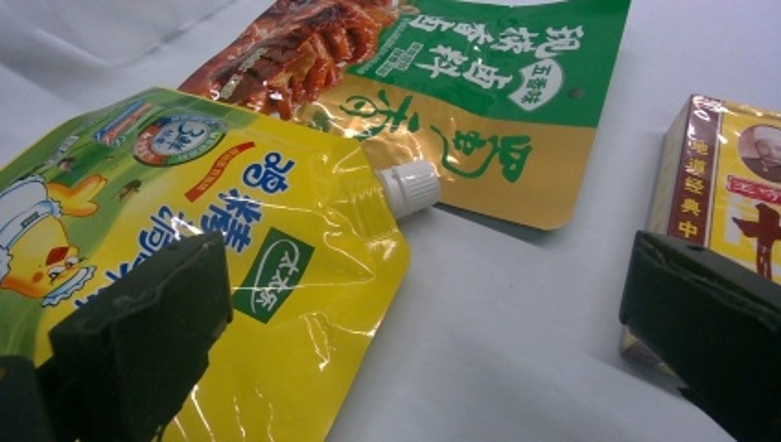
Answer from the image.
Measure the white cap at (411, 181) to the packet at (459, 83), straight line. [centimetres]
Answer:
about 8.5 cm
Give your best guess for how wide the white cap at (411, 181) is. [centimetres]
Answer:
about 2.1 cm
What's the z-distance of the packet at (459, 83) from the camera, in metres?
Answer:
about 0.213 m
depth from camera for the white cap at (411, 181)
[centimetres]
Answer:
about 15.8 cm
